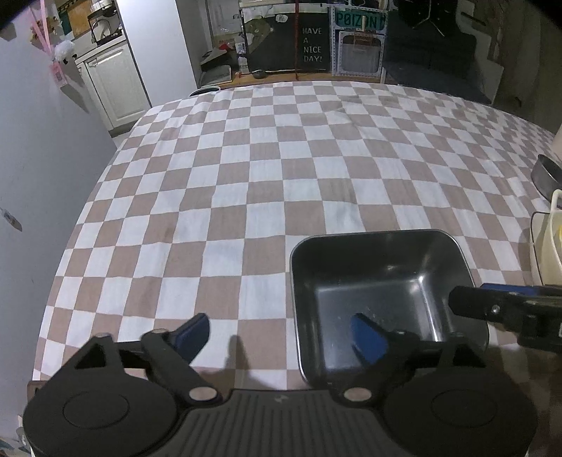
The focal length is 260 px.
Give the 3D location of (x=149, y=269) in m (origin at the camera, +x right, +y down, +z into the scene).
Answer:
(-0.127, 0.011, 0.235)

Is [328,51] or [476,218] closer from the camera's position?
[476,218]

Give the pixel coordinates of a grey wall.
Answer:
(42, 175)

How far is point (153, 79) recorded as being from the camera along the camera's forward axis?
1.46m

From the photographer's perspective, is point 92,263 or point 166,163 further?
point 166,163

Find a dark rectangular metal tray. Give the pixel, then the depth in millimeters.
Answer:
[379,281], 209 millimeters

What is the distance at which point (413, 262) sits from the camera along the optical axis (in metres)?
0.20

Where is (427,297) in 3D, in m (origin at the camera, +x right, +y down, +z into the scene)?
(0.126, 0.034, 0.197)

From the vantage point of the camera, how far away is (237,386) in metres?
0.18

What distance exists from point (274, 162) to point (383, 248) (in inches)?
7.00

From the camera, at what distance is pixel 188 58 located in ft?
4.47

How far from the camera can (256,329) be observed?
199 mm

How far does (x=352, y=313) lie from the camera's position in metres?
0.20

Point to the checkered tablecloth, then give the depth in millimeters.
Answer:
[281, 175], 290 millimeters

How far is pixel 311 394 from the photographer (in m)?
0.06

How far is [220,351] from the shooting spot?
0.19 m

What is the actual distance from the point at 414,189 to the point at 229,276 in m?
0.22

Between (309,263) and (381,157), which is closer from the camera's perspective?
(309,263)

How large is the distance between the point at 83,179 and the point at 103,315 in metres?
0.78

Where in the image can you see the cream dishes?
[551, 239]

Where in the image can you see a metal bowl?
(548, 175)

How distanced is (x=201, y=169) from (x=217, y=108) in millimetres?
179
